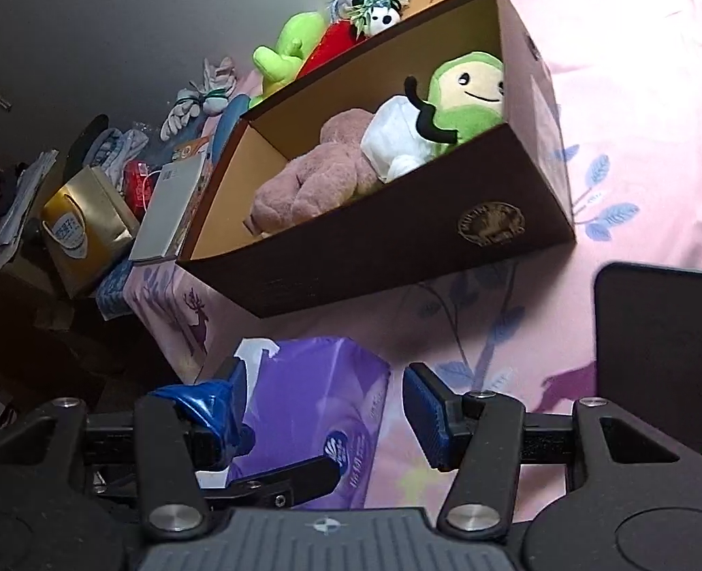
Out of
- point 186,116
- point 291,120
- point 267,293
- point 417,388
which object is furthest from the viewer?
point 186,116

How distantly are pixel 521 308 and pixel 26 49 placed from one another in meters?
1.47

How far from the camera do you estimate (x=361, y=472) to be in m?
0.32

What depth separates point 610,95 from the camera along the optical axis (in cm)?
35.6

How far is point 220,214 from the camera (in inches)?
19.46

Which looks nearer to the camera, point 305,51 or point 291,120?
point 291,120

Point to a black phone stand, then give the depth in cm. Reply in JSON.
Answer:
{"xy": [677, 340], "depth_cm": 15.3}

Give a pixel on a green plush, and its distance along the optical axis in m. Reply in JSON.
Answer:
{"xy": [468, 93], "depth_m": 0.370}

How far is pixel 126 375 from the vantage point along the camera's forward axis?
1.37 metres

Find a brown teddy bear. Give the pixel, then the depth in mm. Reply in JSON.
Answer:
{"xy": [316, 183], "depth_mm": 407}

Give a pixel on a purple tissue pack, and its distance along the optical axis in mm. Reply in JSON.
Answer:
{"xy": [321, 415], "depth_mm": 305}

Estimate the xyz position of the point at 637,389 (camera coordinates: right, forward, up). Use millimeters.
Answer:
(113, 174, -43)

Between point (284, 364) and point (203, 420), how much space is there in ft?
0.80

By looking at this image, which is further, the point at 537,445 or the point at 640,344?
the point at 640,344

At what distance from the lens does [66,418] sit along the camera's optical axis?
0.08m

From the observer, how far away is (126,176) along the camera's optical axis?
3.317ft

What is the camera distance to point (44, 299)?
1.20 metres

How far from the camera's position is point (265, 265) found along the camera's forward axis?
1.290 feet

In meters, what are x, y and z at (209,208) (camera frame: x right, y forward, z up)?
(-0.140, 0.483, 0.075)

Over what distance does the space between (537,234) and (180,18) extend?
2.875 feet

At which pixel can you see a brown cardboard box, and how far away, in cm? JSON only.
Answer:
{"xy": [397, 246], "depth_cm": 35.0}

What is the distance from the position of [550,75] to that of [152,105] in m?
1.06
